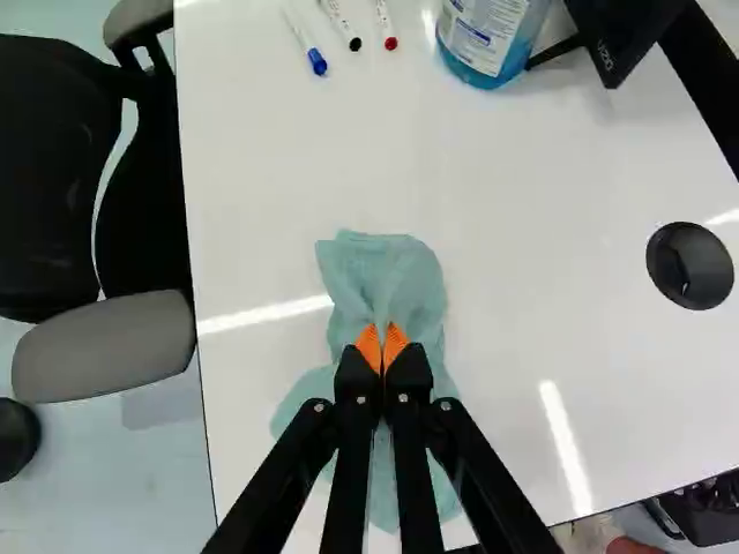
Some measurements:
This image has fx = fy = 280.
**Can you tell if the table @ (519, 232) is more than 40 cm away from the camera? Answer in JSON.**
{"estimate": false}

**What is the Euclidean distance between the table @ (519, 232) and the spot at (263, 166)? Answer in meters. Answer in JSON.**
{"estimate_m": 0.292}

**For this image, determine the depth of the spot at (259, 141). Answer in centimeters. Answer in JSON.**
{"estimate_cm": 32.5}

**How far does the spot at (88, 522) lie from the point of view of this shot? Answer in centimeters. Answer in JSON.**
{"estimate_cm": 94.9}

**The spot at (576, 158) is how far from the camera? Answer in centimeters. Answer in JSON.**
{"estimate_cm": 29.5}

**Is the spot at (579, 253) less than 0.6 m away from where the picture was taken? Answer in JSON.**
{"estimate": true}

